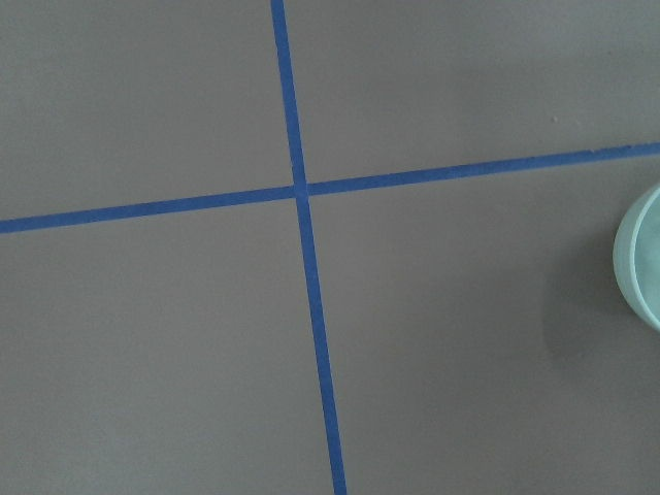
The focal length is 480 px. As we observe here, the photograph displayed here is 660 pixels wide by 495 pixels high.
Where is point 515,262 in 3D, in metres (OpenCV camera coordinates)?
(0.143, 0.009, 0.373)

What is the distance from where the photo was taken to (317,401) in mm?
368

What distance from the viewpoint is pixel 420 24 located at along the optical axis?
0.36 metres

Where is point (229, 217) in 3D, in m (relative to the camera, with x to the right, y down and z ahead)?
(-0.076, -0.025, 0.362)

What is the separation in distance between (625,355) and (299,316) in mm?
259

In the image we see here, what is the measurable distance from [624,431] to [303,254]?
0.956 feet

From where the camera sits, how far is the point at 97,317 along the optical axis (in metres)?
0.36

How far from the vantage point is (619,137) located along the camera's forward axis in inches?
14.71

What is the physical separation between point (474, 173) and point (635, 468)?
269mm

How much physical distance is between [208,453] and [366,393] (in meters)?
0.13

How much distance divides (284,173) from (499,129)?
6.66 inches

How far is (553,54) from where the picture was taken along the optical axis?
370mm

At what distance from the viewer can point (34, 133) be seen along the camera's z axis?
0.35 m

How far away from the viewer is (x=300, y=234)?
36.4 centimetres

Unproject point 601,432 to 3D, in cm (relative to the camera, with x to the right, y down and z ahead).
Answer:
(21.5, 14.5, 37.9)

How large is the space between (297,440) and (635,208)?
309mm

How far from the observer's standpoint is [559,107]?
0.37 metres

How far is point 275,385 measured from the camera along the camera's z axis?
1.202 feet
